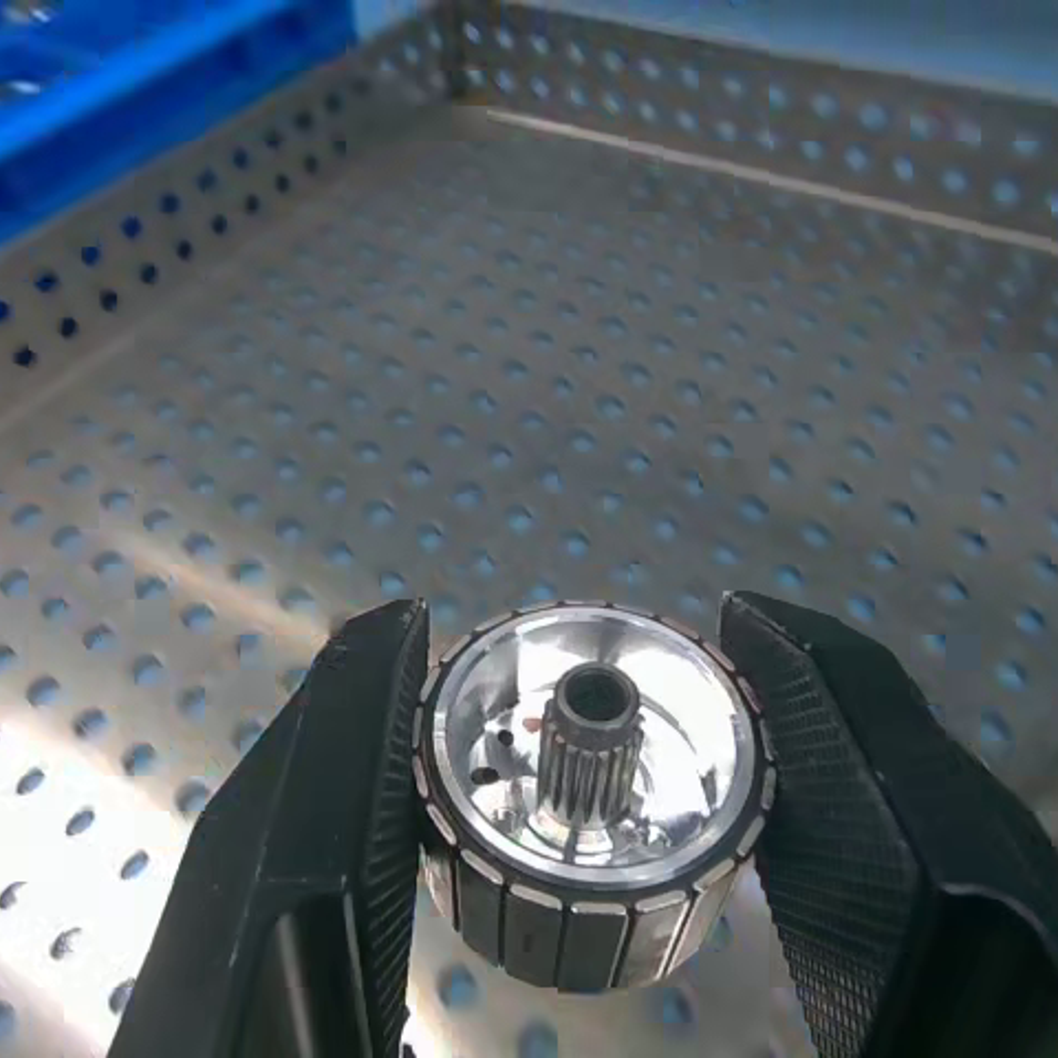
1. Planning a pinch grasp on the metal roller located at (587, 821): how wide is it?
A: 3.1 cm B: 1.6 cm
A
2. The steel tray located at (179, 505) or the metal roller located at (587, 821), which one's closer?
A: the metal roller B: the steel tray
A
